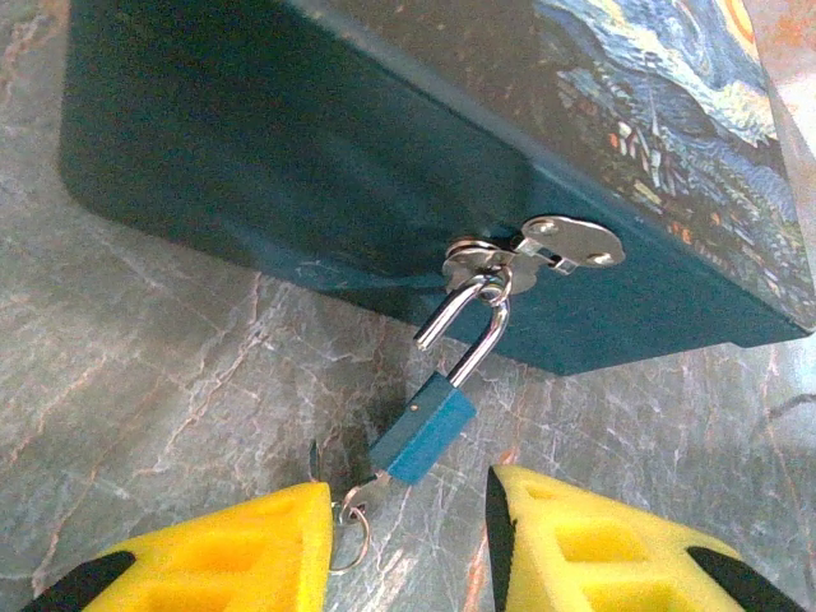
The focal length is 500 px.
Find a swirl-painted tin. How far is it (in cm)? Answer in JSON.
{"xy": [320, 167], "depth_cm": 8.2}
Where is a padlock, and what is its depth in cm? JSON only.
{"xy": [430, 427], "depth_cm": 11.1}
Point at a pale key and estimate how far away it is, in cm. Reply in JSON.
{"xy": [366, 487], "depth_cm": 12.4}
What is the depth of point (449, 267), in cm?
10.4
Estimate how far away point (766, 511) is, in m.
0.239
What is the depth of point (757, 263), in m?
0.113
